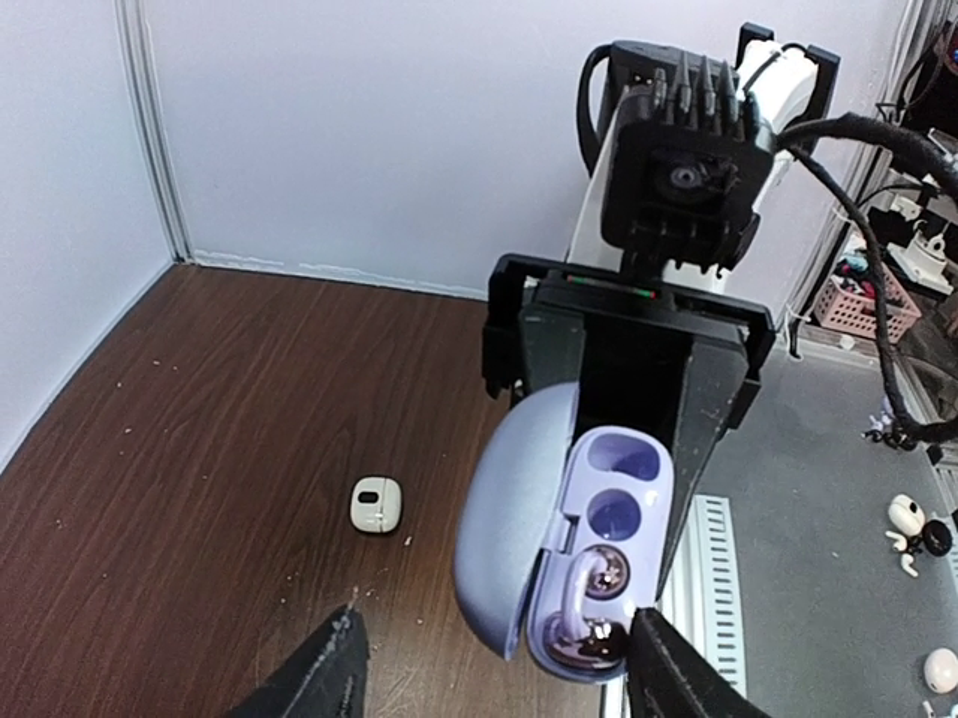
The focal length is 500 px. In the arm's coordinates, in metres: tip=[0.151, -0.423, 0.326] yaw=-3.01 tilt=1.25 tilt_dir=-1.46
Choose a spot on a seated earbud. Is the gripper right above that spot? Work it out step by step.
Seated earbud: at (595, 643)
Going straight down, the gripper lands at: (497, 635)
Gap right in the picture ~ 0.021 m
Gap up in the picture ~ -0.002 m
Picture right, in the arm's axes = (cos(yaw), sin(yaw)) = (cos(-3.01), sin(-3.01)) = (-0.991, -0.131)
Picture up, in the arm's axes = (-sin(yaw), cos(yaw)) = (0.131, -0.991)
Move = gap right * picture right + gap up * picture up = 0.021 * (-0.991, -0.131) + (-0.002) * (0.131, -0.991) = (-0.021, -0.001) m
Goal = tip + move = (0.151, -0.423) + (-0.021, -0.001) = (0.130, -0.424) m
Distance to move = sqrt((-0.021)**2 + (-0.001)**2) = 0.021 m
Lined up (within 0.02 m)? 0.021 >= 0.02, so no
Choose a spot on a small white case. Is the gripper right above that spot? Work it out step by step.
Small white case: at (377, 504)
Going straight down, the gripper lands at: (497, 635)
Gap right in the picture ~ -0.089 m
Gap up in the picture ~ 0.202 m
Picture right, in the arm's axes = (cos(yaw), sin(yaw)) = (cos(-3.01), sin(-3.01)) = (-0.991, -0.131)
Picture up, in the arm's axes = (-sin(yaw), cos(yaw)) = (0.131, -0.991)
Move = gap right * picture right + gap up * picture up = -0.089 * (-0.991, -0.131) + 0.202 * (0.131, -0.991) = (0.115, -0.189) m
Goal = tip + move = (0.151, -0.423) + (0.115, -0.189) = (0.266, -0.612) m
Distance to move = sqrt(0.115**2 + (-0.189)**2) = 0.221 m
Lined up (within 0.02 m)? 0.221 >= 0.02, so no
